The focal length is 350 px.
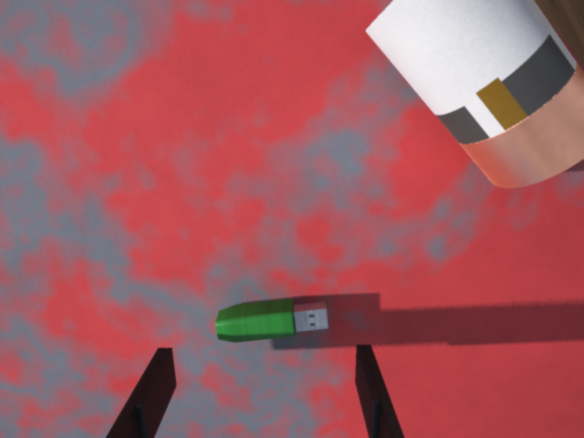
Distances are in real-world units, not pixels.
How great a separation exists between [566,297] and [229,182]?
0.135 m

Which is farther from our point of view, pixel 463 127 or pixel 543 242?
pixel 543 242

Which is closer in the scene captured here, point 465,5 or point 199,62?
point 465,5

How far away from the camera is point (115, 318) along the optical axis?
13.5cm

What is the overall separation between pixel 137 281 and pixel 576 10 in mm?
171

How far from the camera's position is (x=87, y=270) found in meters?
0.130

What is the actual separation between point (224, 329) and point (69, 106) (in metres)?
0.090

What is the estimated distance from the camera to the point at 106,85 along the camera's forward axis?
0.113 meters

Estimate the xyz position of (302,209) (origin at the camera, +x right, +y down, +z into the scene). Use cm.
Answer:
(0.4, -0.3, 12.5)

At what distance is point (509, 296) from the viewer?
0.446ft

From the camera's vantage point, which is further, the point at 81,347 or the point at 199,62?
the point at 81,347

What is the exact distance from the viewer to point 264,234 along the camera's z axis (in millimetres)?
127

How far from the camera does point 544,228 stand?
12.9 centimetres

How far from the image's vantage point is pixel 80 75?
4.41 inches

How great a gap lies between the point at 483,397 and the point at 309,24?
0.159m

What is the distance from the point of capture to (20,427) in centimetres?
14.9

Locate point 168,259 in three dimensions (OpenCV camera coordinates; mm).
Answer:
(-45, 15, 129)

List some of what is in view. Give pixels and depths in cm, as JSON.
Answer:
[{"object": "plug", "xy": [269, 320], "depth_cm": 12.3}, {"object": "battery", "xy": [492, 81], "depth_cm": 8.5}]
